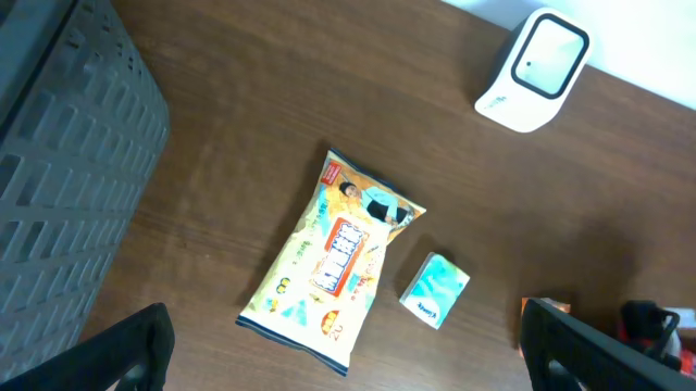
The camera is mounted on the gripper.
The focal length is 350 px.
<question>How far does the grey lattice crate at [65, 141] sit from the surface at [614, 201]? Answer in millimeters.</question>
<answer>638</answer>
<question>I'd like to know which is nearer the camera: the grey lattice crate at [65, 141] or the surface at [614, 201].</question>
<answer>grey lattice crate at [65, 141]</answer>
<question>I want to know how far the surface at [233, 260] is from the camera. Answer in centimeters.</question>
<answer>41.5</answer>
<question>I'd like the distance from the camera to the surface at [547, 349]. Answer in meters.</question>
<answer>0.083</answer>
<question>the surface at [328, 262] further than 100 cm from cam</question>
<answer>no</answer>
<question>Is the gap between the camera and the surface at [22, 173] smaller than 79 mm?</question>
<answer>no</answer>
